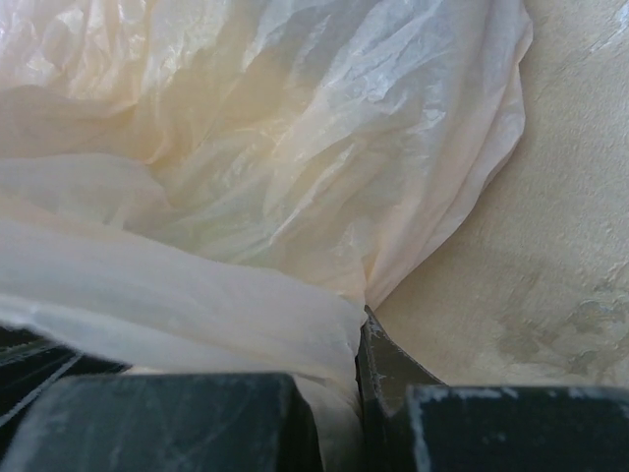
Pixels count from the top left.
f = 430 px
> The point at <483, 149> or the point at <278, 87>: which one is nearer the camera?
the point at <483, 149>
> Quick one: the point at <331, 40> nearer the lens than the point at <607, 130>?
no
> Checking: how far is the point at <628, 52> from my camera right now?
12.8 centimetres
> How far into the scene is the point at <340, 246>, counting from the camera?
16.6 centimetres
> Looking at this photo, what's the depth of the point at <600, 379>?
14.3 centimetres
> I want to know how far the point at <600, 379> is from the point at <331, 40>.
16.3 centimetres
